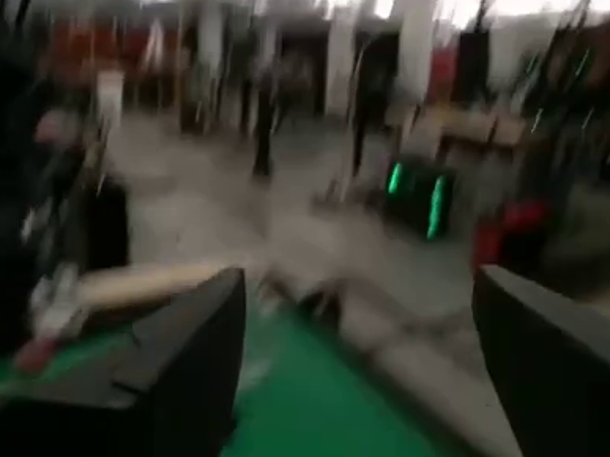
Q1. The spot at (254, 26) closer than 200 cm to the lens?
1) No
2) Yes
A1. 1)

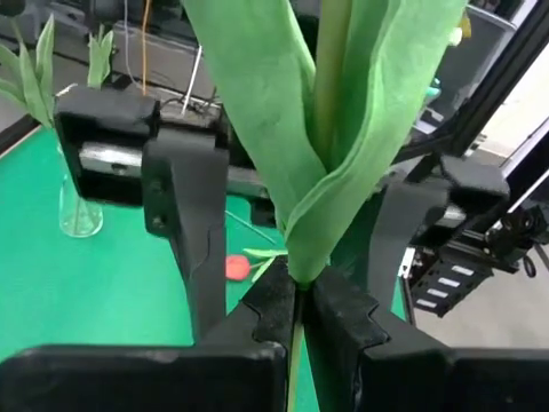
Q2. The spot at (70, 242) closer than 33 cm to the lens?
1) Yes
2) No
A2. 2)

